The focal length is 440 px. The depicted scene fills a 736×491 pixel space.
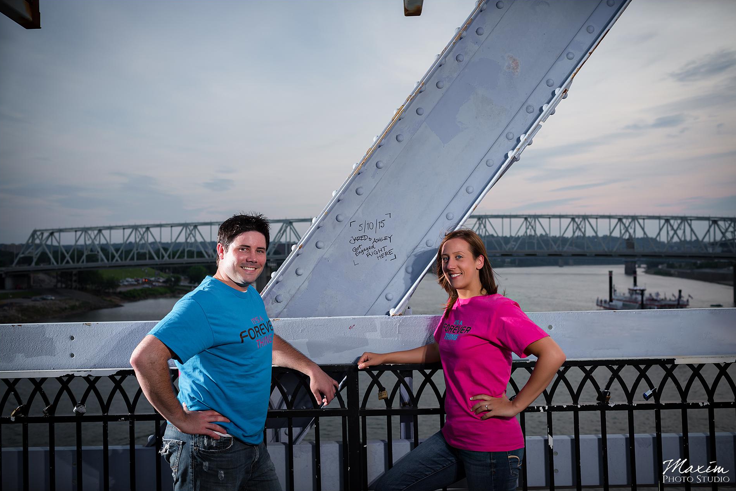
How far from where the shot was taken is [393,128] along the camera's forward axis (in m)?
2.80

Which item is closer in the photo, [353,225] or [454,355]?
[454,355]

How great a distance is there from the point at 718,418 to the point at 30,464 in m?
34.3

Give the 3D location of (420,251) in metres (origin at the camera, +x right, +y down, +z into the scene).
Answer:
(0.35, 0.04, 2.87)

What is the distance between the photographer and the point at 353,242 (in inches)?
112

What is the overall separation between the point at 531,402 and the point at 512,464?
32 cm

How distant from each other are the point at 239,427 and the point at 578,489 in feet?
7.26

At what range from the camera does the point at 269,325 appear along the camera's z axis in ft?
7.92

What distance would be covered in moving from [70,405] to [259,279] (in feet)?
87.6

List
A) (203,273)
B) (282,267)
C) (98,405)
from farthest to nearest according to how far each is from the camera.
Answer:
(203,273) > (98,405) > (282,267)

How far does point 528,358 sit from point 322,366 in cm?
138

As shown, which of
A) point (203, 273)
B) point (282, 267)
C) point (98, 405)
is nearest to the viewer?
point (282, 267)

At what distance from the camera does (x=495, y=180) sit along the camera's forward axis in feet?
9.27

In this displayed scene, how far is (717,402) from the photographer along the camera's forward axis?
119 inches

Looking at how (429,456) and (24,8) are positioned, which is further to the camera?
(24,8)

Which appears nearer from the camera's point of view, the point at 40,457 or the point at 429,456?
the point at 429,456

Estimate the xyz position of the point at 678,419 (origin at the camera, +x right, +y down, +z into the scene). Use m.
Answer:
(19.98, 11.19, 28.22)

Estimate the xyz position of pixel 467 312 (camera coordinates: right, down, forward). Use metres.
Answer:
(0.53, 0.35, 2.34)

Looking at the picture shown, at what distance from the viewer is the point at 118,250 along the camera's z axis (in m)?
70.2

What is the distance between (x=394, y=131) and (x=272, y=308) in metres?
1.39

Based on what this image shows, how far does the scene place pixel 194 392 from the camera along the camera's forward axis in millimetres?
2169

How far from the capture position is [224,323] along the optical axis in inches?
83.9

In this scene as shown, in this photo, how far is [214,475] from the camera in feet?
6.98
